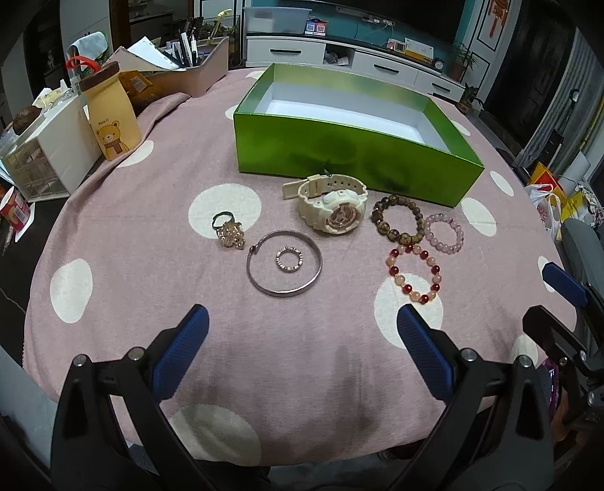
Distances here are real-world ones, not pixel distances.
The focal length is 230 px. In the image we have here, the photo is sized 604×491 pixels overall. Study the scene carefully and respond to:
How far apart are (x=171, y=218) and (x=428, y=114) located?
41.4 cm

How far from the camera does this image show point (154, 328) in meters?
0.144

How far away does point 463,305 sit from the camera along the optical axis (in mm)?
183

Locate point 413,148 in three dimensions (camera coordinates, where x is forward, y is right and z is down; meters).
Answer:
(0.195, 0.108, -0.088)

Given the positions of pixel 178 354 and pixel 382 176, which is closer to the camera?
pixel 178 354

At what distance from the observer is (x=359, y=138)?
0.195 metres

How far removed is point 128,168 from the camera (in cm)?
23.3

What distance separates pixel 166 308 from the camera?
6.10 inches

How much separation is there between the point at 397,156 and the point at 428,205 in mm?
86

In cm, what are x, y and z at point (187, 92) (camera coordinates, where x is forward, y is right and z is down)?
(34.2, -22.1, -28.4)

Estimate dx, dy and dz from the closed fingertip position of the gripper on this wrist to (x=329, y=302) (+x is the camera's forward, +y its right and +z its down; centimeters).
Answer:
(4.5, 2.2, 1.4)

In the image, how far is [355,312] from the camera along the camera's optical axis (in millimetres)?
173

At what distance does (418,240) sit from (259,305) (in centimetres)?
16.3

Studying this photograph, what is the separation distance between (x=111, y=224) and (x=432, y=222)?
35.5 cm

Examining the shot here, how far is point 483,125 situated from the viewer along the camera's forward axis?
1.877 meters

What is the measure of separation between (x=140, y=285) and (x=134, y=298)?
0.044 ft

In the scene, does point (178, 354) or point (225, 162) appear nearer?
point (178, 354)

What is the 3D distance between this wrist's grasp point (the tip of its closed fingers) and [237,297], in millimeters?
63

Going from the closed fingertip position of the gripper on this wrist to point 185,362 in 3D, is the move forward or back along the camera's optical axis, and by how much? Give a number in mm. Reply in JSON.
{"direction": "back", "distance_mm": 51}

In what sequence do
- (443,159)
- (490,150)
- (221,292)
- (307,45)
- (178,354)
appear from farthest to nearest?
(307,45) → (490,150) → (443,159) → (221,292) → (178,354)

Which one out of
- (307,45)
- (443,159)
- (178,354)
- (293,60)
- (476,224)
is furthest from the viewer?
(293,60)

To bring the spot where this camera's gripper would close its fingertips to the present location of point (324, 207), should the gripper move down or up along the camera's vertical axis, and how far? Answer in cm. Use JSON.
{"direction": "up", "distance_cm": 6.0}

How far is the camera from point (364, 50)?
1333mm

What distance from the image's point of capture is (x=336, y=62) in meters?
1.481

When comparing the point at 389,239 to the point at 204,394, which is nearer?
the point at 204,394

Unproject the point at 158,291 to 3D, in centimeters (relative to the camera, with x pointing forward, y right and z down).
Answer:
(16.1, -11.8, 4.2)

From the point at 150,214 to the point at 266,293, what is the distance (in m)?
0.148
